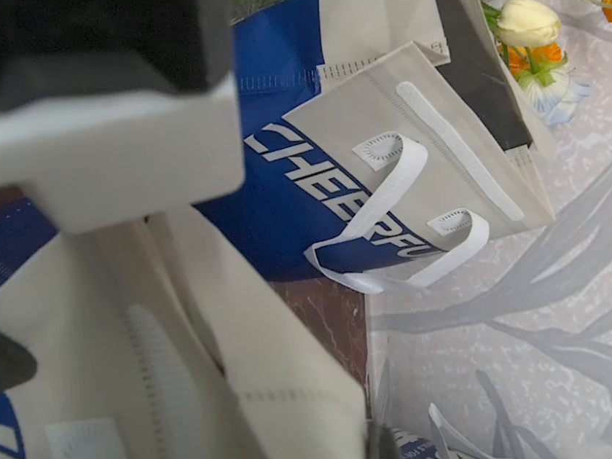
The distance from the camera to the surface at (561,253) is 532mm.
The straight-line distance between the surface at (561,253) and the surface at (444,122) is 352mm.
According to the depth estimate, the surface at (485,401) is 571mm from the camera.
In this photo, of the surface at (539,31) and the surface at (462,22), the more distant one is the surface at (539,31).
